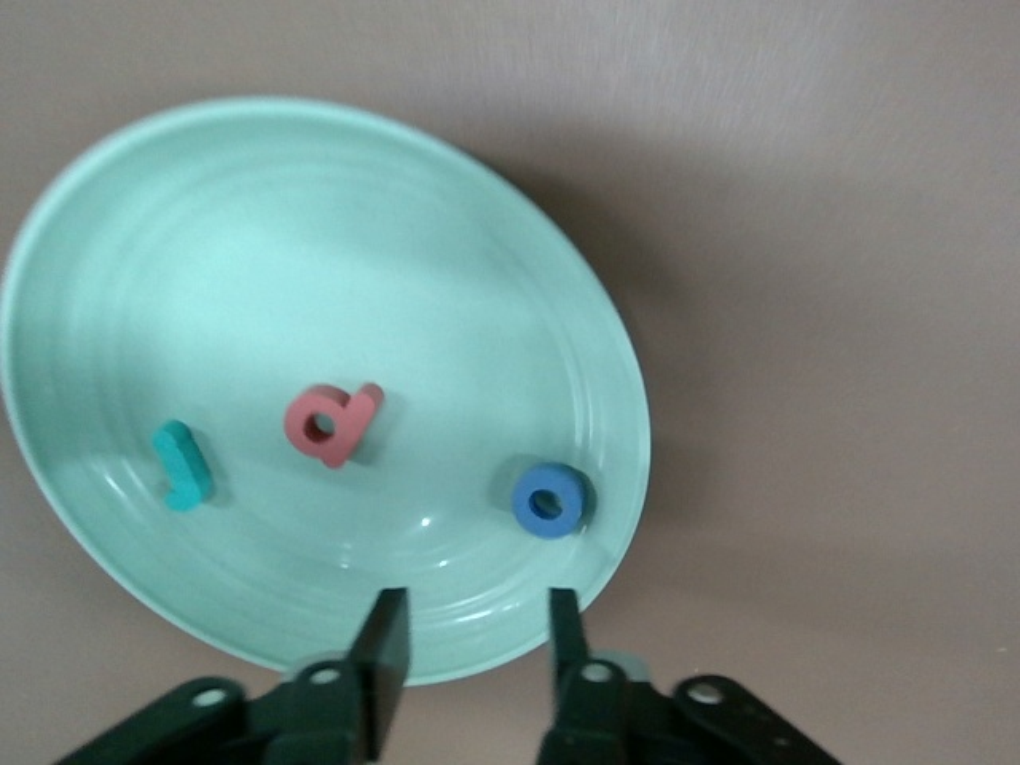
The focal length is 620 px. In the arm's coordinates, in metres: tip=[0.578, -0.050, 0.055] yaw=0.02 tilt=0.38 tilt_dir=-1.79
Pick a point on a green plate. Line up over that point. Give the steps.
Green plate: pixel (96, 271)
Going straight down, the gripper lands at: (498, 503)
Gap right in the image: about -0.117 m
Gap up in the image: about 0.081 m
Image right, in the arm's axes = (cos(yaw), sin(yaw)) = (cos(0.02), sin(0.02)) = (1.000, 0.020)
Image up, in the arm's axes = (-sin(yaw), cos(yaw)) = (-0.020, 1.000)
Move = gap right * image right + gap up * image up = -0.117 * (1.000, 0.020) + 0.081 * (-0.020, 1.000) = (-0.119, 0.079) m
New position = tip + move = (0.578, -0.050) + (-0.119, 0.079) = (0.459, 0.029) m
Length of the move = sqrt((-0.119)^2 + 0.079^2) = 0.143 m
Lined up already (within 0.02 m)? 0.143 >= 0.02, so no
